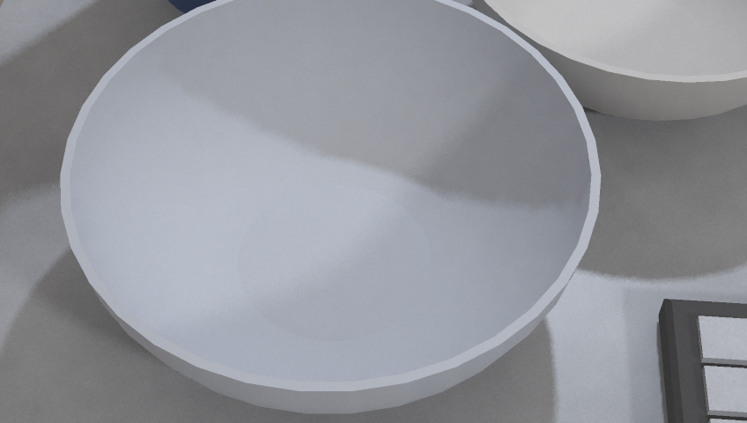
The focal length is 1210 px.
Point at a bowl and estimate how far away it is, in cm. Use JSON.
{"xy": [330, 197], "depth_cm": 44.4}
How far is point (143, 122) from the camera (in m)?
0.423
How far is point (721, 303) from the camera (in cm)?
40.4
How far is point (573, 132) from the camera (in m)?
0.399
